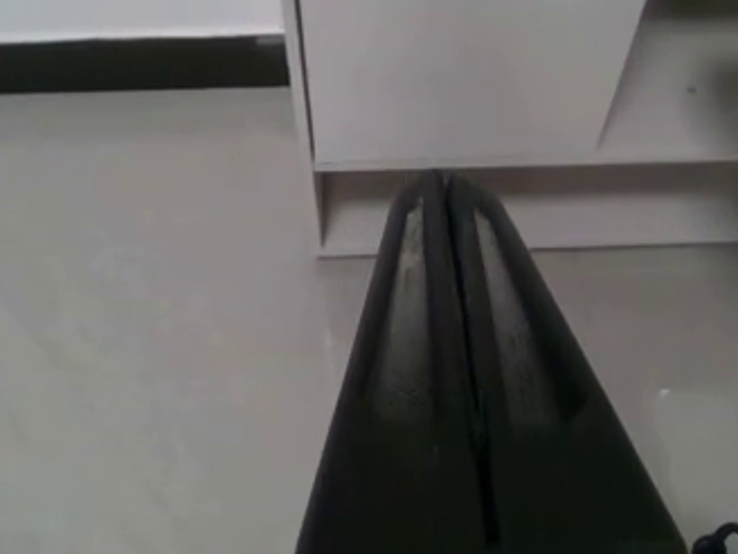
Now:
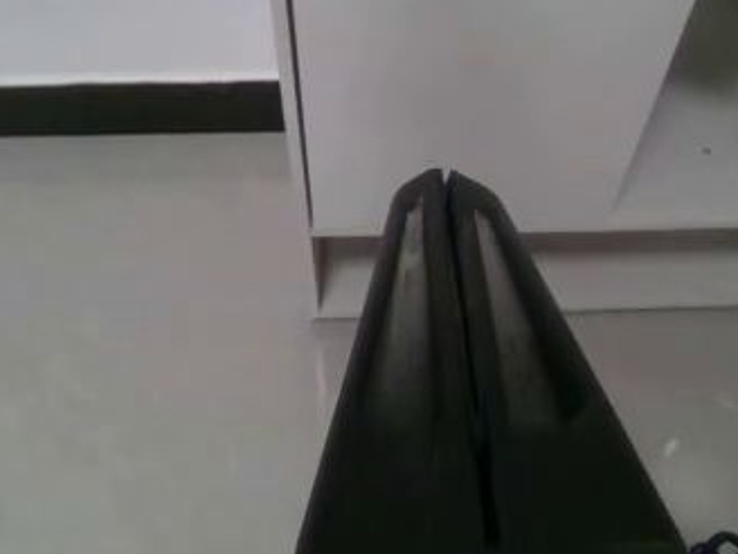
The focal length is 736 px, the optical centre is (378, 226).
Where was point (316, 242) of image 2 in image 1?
[318, 177]
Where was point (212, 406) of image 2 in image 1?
[222, 339]
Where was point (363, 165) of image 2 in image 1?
[362, 97]
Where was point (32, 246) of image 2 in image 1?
[46, 195]
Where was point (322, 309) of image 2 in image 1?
[326, 247]
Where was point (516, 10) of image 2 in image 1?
out of view
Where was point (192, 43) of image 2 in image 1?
out of view
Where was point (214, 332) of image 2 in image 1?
[222, 272]
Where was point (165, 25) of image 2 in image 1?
out of view
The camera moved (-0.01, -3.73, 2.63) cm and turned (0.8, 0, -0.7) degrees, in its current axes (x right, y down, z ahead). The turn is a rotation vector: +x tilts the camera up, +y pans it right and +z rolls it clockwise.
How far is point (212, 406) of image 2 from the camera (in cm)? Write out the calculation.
Same point in image 1: (222, 339)
Lens distortion: small
Corrected for the turn = (222, 339) rotated by (-0.8, 0, 0.7) degrees = (220, 348)
Parallax in y = 348 − 406 = -58 px
Pixels from centre = 348 − 226 = 122 px
Depth = (focal length × move down − pixels from centre × move ahead) / parallax = (736 × (-3.73) − 122 × 2.63) / (-58) = (-2745.28 − 320.86) / (-58) = -3066.14 / (-58) = 52.9 cm
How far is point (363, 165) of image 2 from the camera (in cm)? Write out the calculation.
Same point in image 1: (362, 97)
Lens distortion: small
Corrected for the turn = (362, 97) rotated by (-0.8, 0, 0.7) degrees = (364, 107)
Parallax in y = 107 − 165 = -58 px
Pixels from centre = 107 − 226 = -119 px
Depth = (focal length × move down − pixels from centre × move ahead) / parallax = (736 × (-3.73) − (-119) × 2.63) / (-58) = (-2745.28 − (-312.97)) / (-58) = -2432.31 / (-58) = 41.9 cm
